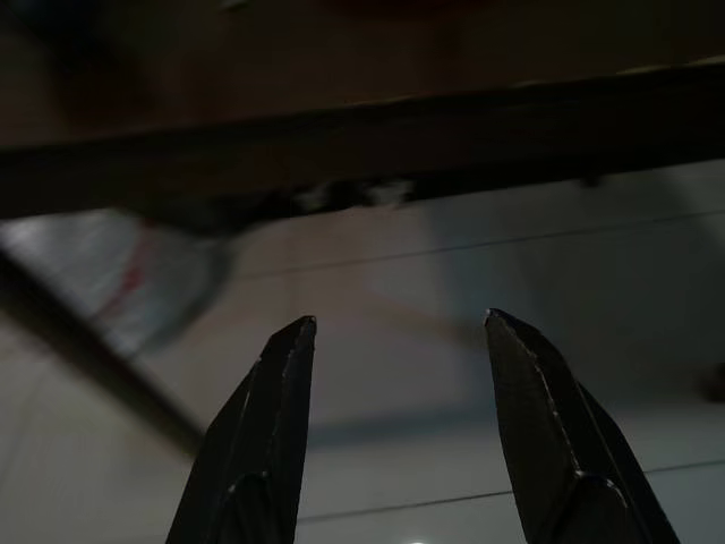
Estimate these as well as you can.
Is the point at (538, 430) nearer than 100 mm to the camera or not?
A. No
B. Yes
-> B
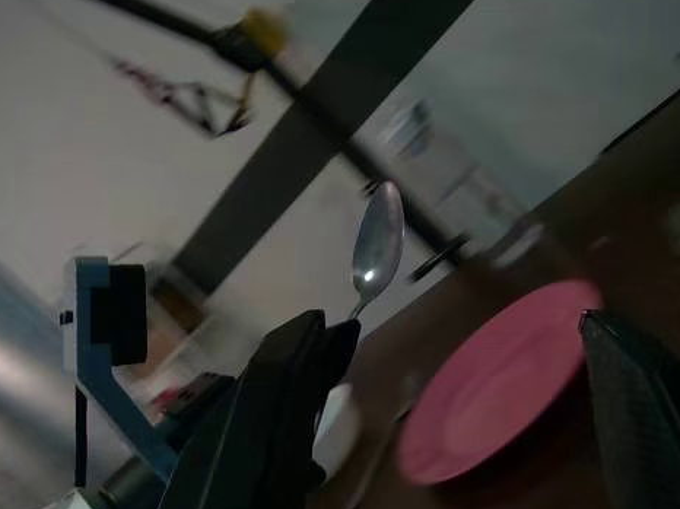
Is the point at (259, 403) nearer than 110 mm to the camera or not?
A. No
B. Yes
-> B
